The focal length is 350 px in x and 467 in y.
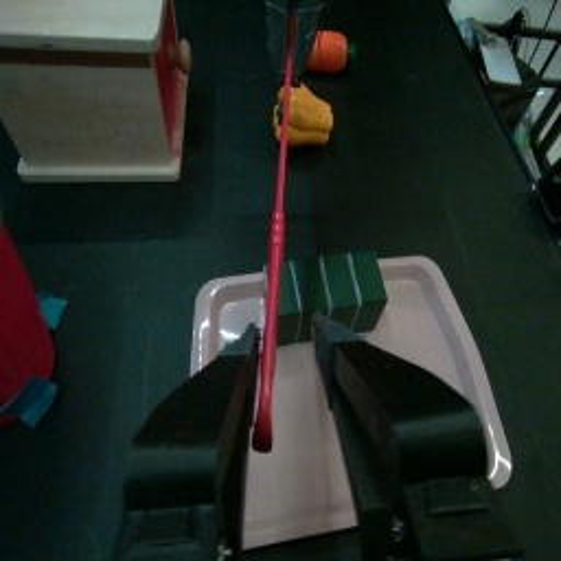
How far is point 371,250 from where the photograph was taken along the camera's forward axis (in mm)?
321

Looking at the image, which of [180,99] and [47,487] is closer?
[47,487]

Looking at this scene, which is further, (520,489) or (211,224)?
(211,224)

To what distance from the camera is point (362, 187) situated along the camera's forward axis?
1.158 ft

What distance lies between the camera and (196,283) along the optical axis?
292 millimetres

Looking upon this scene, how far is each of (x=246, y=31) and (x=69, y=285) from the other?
12.95 inches

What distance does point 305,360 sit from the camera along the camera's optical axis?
0.884 ft

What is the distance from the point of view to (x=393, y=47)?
46.4 centimetres

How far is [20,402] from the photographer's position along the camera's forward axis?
0.230 meters

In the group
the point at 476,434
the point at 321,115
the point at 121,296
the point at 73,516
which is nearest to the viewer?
the point at 476,434

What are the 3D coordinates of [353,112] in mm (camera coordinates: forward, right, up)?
(400, 85, 150)

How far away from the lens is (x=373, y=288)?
25.7cm

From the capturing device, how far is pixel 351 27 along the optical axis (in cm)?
47.7

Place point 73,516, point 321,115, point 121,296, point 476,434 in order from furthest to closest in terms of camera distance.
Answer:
point 321,115 > point 121,296 > point 73,516 > point 476,434

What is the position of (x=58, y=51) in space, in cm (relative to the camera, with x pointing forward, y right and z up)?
(25.8, -16.9, 13.2)

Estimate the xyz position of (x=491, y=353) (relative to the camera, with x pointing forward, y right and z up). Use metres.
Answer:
(0.287, 0.177, -0.045)

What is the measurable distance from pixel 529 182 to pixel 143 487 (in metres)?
0.444

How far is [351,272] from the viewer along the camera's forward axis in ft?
0.857

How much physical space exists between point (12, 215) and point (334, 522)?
0.332 meters

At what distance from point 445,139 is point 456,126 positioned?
27mm

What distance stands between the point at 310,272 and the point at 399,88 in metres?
0.275

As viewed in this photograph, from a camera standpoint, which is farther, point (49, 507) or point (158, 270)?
point (158, 270)

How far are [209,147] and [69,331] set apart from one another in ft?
0.613
